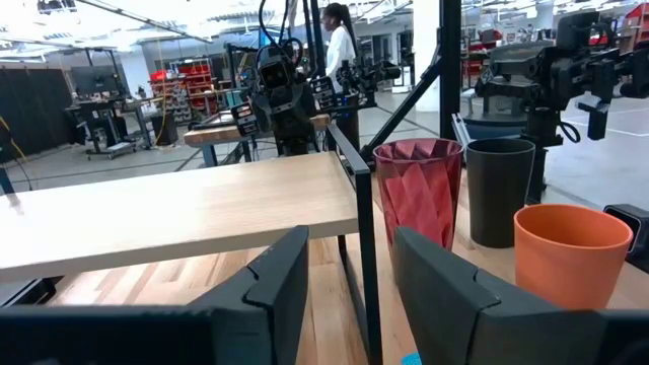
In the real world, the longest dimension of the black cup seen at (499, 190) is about 14 centimeters.
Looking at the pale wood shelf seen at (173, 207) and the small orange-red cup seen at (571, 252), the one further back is the pale wood shelf.
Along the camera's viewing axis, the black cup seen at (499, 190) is 39 centimeters out.
